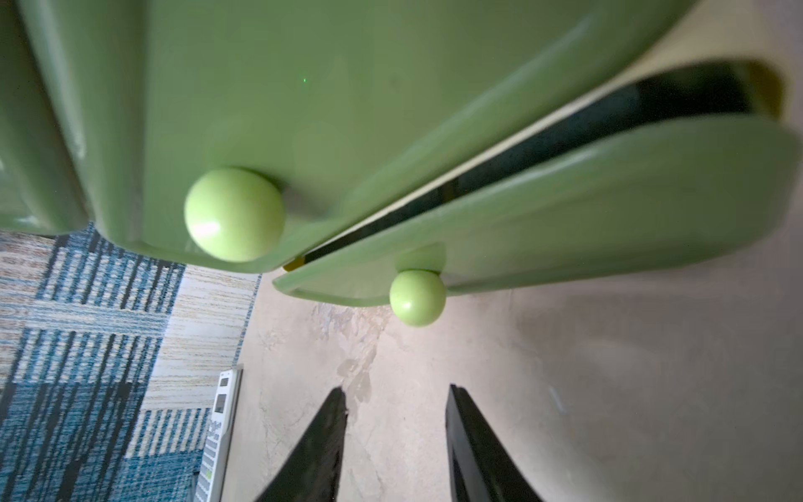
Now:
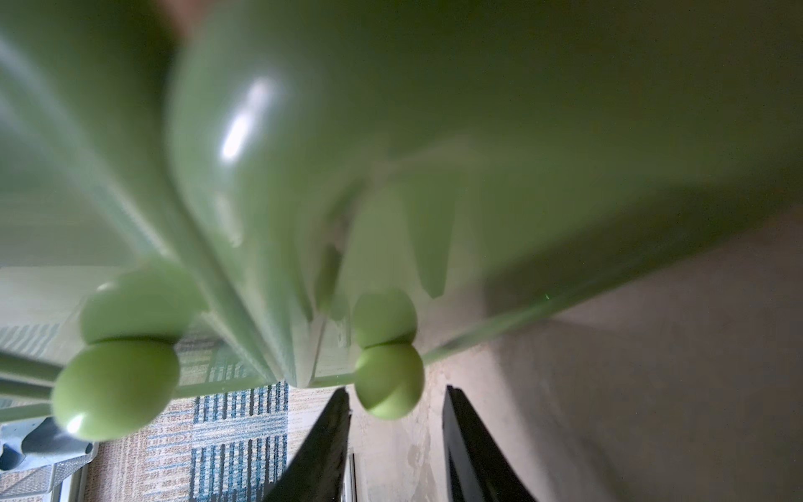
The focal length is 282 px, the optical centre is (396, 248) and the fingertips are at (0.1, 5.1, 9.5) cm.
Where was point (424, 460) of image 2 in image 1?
[361, 370]
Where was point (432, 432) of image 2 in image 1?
[380, 350]
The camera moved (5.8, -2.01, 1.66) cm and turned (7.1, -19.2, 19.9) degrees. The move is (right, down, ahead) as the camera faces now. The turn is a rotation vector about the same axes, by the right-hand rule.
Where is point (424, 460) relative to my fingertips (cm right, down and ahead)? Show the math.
In image 1: (361, 370)
Lens distortion: small
Corrected for the turn = (361, 370) rotated by (-7.1, 19.2, -19.9) degrees = (511, 408)
Parallax in x = 511 − 424 = 87 px
Pixels from centre = 511 − 396 = 115 px
Depth = (focal length × move right − pixels from centre × move ahead) / parallax = (282 × 5.8 − 115 × 1.66) / 87 = (1635.6 − 190.9) / 87 = 1444.7 / 87 = 16.6 cm
Right of the camera ≈ 1.7 cm
Down from the camera ≈ 11.6 cm
From the fingertips = (right, down, depth) − fingertips = (1.7, 11.6, 16.6) − (0.1, 5.1, 9.5) = (1.6, 6.5, 7.1) cm
If I closed now, would that point be between the fingertips? no
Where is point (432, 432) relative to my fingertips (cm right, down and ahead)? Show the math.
In image 1: (380, 350)
Lens distortion: small
Corrected for the turn = (380, 350) rotated by (-7.1, 19.2, -19.9) degrees = (524, 381)
Parallax in x = 524 − 432 = 92 px
Pixels from centre = 524 − 396 = 128 px
Depth = (focal length × move right − pixels from centre × move ahead) / parallax = (282 × 5.8 − 128 × 1.66) / 92 = (1635.6 − 212.48) / 92 = 1423.12 / 92 = 15.5 cm
Right of the camera ≈ 2.0 cm
Down from the camera ≈ 9.4 cm
From the fingertips = (right, down, depth) − fingertips = (2.0, 9.4, 15.5) − (0.1, 5.1, 9.5) = (1.9, 4.3, 6.0) cm
If I closed now, would that point be between the fingertips? no
